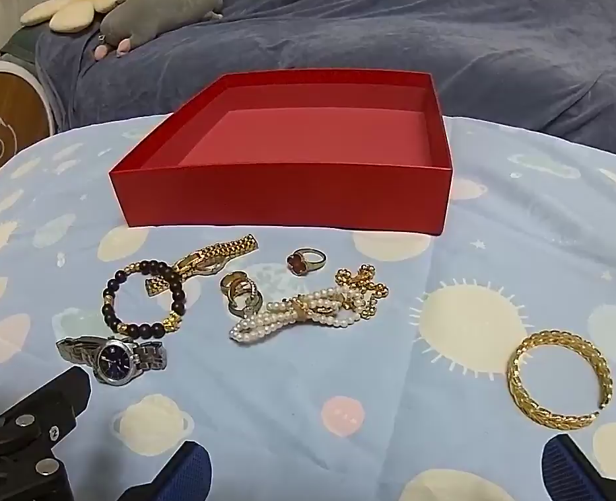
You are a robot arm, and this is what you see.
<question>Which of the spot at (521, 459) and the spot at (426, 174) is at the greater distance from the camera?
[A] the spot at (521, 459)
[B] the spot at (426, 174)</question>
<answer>[B] the spot at (426, 174)</answer>
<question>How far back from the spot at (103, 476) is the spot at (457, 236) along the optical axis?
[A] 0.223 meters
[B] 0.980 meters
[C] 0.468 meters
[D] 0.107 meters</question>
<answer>[D] 0.107 meters</answer>
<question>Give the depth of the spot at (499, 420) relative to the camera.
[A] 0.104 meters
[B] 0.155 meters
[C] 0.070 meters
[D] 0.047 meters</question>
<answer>[B] 0.155 meters</answer>
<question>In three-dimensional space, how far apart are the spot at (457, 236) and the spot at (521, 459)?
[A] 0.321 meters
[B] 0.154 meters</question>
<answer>[B] 0.154 meters</answer>
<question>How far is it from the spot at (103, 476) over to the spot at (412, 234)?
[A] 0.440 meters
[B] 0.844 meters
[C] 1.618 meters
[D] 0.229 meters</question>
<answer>[D] 0.229 meters</answer>
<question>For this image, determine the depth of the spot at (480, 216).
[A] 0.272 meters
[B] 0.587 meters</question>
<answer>[A] 0.272 meters</answer>
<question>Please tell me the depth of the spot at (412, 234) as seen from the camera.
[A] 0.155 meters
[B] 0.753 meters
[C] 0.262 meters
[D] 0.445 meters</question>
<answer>[C] 0.262 meters</answer>
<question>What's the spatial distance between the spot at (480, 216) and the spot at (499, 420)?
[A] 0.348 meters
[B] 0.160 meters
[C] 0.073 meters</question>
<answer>[B] 0.160 meters</answer>
